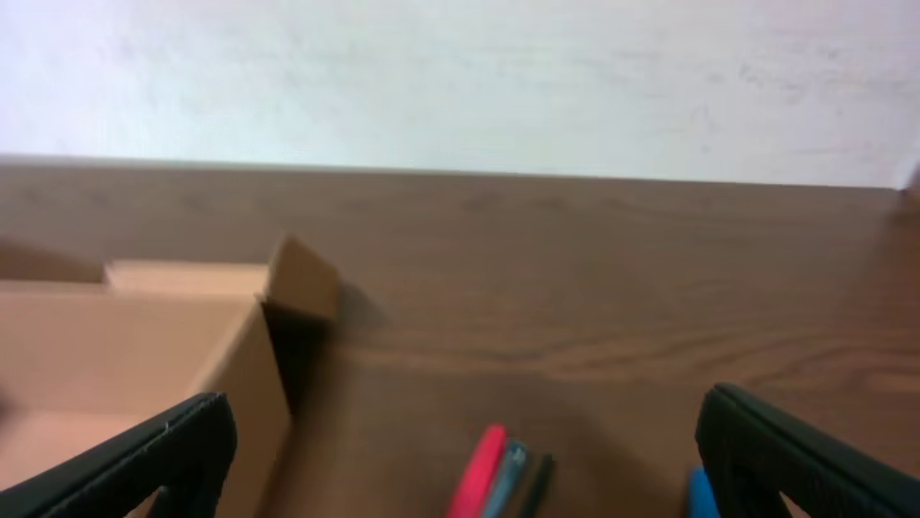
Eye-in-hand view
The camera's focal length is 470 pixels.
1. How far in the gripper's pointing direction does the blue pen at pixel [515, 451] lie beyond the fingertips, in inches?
4.8 in
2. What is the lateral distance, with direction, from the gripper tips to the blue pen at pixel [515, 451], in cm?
3.3 cm right
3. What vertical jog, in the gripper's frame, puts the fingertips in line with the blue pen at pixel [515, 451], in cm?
13.7 cm down
